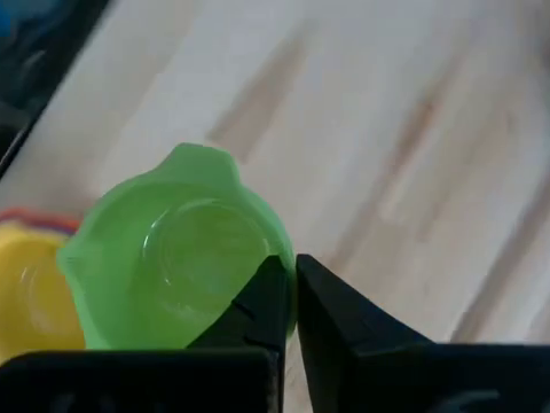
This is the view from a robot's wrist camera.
- Tell me how far into the scene the surface at x=180, y=234 sits, measured from the camera.
- About 134 mm
- closer one? the green measuring cup @ x=175, y=270 / the surface at x=297, y=197
- The green measuring cup @ x=175, y=270
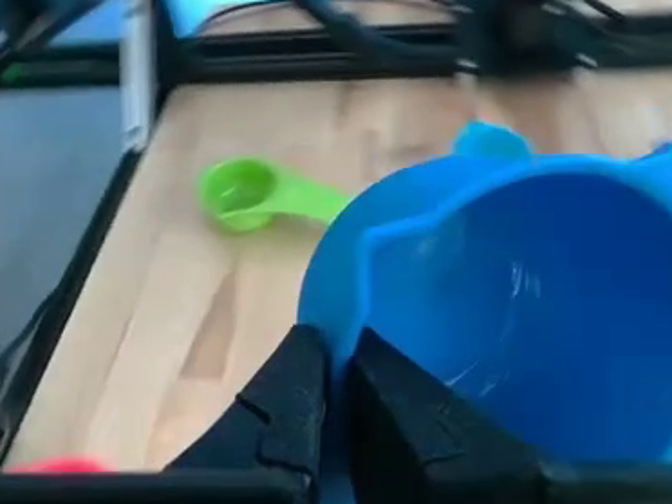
- Tell me how far into the scene the blue cup @ x=535, y=313 sits, measured from the camera.
- About 150 mm
- closer one? the surface at x=409, y=495 / the surface at x=365, y=62
- The surface at x=409, y=495
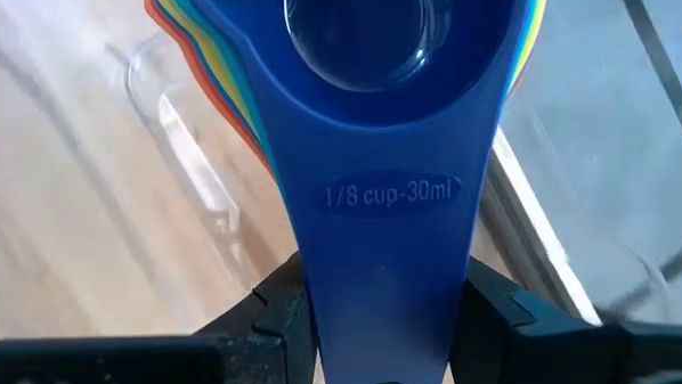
- Tell me how far into the scene the blue top handle @ x=388, y=252 sits, measured from the camera.
- About 75 mm
- closer one? the surface at x=1, y=115 / the blue cup @ x=356, y=35
- The blue cup @ x=356, y=35
